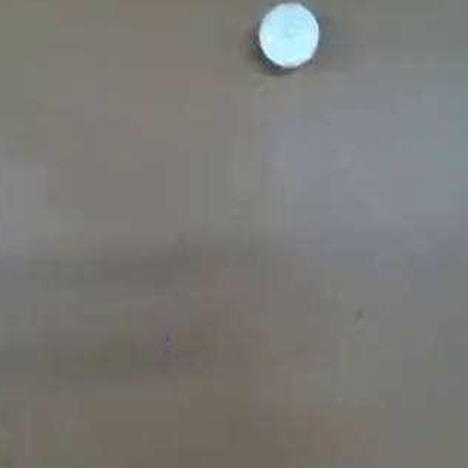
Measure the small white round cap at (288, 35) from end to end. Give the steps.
True span ≈ 5.5 cm
Endpoints: (288, 3), (288, 69)
Span in pixels = 69 - 3 = 66 px
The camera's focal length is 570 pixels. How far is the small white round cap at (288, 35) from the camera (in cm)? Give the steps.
Distance from the camera = focal length × true span / span in pixels = 570 × 5.5 / 66 = 47.5 cm
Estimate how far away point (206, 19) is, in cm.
53.2
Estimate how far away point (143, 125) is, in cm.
55.3
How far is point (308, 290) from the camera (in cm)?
55.1
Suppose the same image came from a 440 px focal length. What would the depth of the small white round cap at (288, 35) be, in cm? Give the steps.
Distance from the camera = focal length × true span / span in pixels = 440 × 5.5 / 66 = 36.7 cm
